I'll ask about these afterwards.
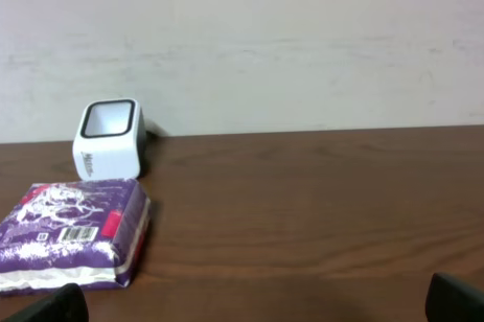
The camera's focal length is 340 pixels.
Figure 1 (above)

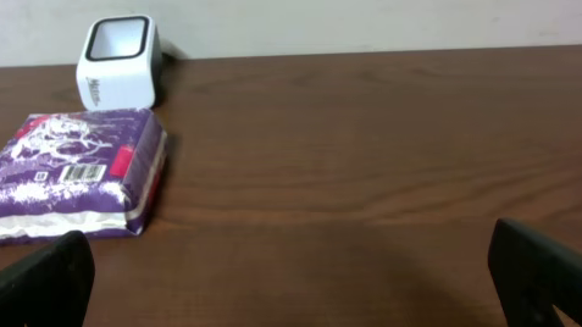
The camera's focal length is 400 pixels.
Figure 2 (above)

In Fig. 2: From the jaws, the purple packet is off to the left as seen in the photo.
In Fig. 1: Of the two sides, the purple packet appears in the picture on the left.
